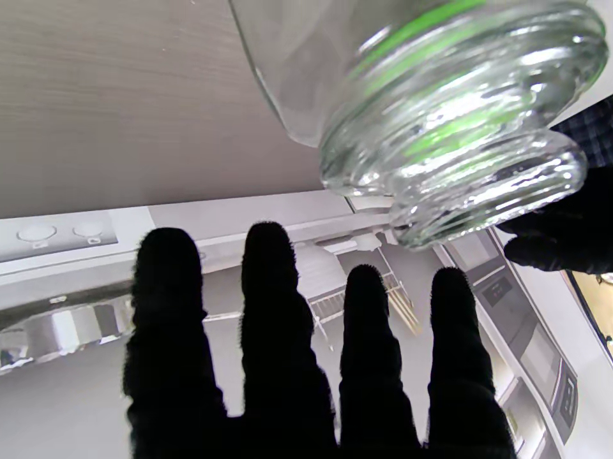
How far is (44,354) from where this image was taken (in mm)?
339

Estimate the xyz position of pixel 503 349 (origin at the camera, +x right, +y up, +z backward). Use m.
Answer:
(0.412, -0.251, -0.684)

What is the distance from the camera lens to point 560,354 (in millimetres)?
811

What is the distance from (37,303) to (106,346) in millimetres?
73

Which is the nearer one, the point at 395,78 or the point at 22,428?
the point at 395,78

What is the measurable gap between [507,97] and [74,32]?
0.756 ft

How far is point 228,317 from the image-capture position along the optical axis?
0.428m

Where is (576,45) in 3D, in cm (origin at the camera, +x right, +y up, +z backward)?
(6.7, 4.6, -7.8)

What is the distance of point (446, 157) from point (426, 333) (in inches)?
21.85

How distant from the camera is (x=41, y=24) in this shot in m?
0.198

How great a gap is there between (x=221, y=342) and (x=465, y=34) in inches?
15.68

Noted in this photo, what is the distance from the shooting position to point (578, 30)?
0.076m

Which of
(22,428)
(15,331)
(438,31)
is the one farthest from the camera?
(15,331)

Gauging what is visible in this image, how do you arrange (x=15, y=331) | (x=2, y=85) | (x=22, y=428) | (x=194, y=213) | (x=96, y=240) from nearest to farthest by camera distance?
(x=2, y=85) < (x=22, y=428) < (x=15, y=331) < (x=96, y=240) < (x=194, y=213)

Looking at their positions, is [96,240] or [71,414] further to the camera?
[96,240]

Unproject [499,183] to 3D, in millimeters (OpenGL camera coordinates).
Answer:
(49, 12, -83)

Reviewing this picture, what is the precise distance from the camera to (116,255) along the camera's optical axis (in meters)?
0.411

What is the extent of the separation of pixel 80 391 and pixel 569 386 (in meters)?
0.956

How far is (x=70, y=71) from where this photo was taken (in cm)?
23.1

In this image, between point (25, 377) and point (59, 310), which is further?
point (59, 310)

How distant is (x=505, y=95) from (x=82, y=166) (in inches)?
13.99

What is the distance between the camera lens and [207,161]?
0.399m

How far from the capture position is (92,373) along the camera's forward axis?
0.346 m
